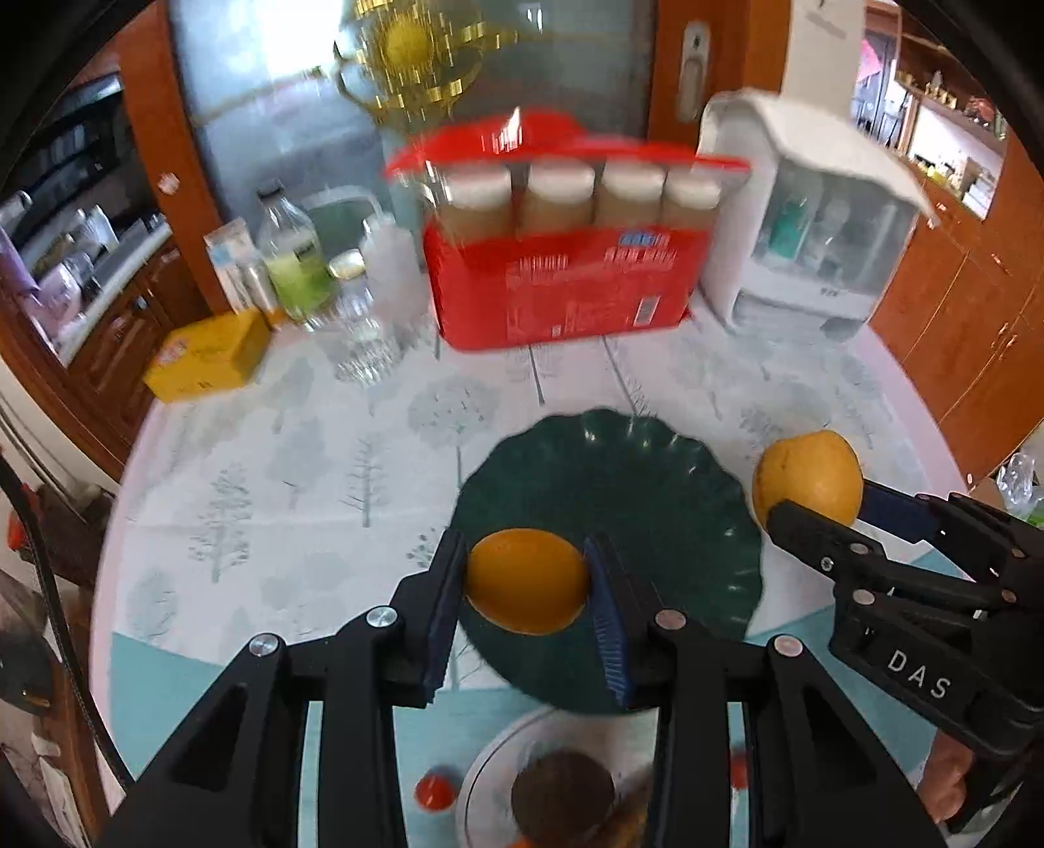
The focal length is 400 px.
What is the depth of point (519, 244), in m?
0.30
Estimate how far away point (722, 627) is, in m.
0.24
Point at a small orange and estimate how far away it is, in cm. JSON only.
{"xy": [527, 581], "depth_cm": 9.9}
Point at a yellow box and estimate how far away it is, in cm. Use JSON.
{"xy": [215, 354], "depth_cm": 37.7}
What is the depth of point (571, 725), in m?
0.22
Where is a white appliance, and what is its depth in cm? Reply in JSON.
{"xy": [810, 242], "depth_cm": 32.7}
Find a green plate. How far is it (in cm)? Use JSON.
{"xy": [599, 469], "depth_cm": 32.7}
